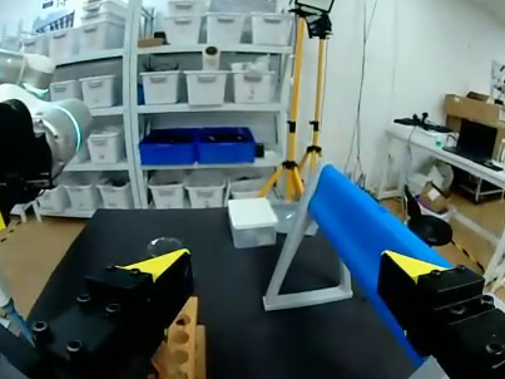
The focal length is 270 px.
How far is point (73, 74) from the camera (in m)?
1.768
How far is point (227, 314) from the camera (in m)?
0.392
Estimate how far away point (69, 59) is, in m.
1.358
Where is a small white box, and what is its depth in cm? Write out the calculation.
Location: (252, 218)
Edge pixels: (230, 225), (275, 220)
Span in the image = √((275 - 230)² + (225 - 220)²) = 45 px
Real span ≈ 10.2 cm
Distance = focal length × real span / span in the image = 270 × 10.2 / 45 = 61.2 cm
